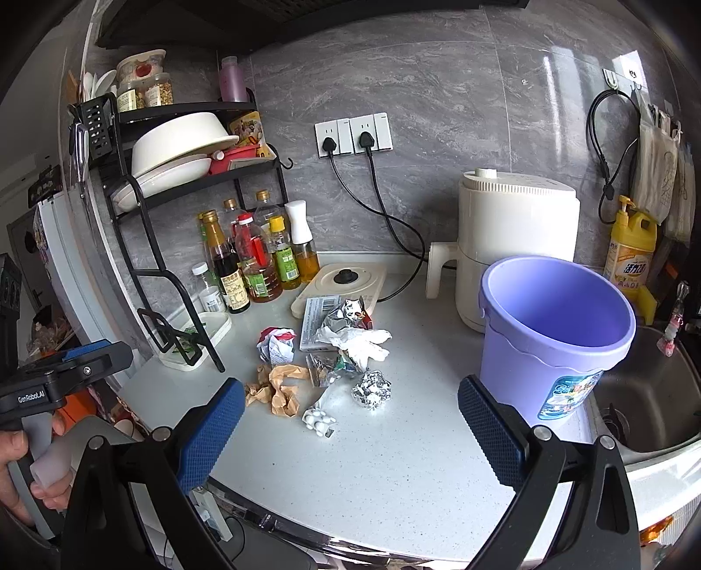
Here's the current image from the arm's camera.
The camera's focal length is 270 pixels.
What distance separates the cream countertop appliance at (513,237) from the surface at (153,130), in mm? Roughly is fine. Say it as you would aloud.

five hundred seventy-two millimetres

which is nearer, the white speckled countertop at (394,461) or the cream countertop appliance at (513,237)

the white speckled countertop

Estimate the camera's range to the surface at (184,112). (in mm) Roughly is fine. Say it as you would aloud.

three hundred fifty-three millimetres

